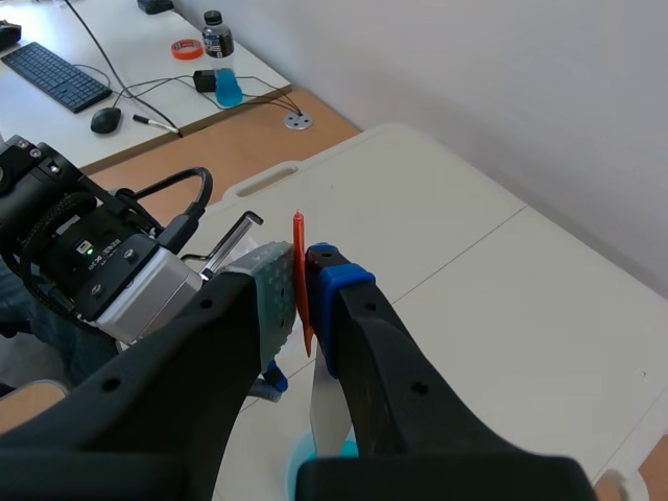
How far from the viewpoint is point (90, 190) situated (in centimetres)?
24.4

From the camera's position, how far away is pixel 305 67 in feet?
3.63

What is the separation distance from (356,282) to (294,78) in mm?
1191

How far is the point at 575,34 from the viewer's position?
0.55 metres

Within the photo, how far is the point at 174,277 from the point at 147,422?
12.4cm

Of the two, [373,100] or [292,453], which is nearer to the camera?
[292,453]

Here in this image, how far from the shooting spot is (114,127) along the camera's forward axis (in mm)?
1014

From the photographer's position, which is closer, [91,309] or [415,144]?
[91,309]

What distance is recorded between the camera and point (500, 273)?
51.7cm

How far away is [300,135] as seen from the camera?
40.77 inches

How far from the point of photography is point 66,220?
23.0cm

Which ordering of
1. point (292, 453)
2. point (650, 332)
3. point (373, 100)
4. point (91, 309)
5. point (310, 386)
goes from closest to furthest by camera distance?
1. point (91, 309)
2. point (292, 453)
3. point (310, 386)
4. point (650, 332)
5. point (373, 100)

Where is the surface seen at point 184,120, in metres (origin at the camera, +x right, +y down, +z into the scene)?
(-0.399, -0.328, 1.041)

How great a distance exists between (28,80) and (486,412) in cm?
141.6

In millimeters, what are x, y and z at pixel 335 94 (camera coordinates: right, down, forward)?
(-11, -400, 1058)

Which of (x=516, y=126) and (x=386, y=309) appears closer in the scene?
(x=386, y=309)

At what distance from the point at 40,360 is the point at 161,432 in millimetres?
1674

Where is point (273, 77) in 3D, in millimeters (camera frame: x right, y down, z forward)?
(-191, -496, 1181)

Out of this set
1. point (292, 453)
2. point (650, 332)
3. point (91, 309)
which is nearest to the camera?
point (91, 309)

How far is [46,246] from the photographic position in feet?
0.75

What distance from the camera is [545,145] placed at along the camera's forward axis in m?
0.67

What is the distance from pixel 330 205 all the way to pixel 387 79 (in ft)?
1.44

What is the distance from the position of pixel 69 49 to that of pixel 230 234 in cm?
137.3
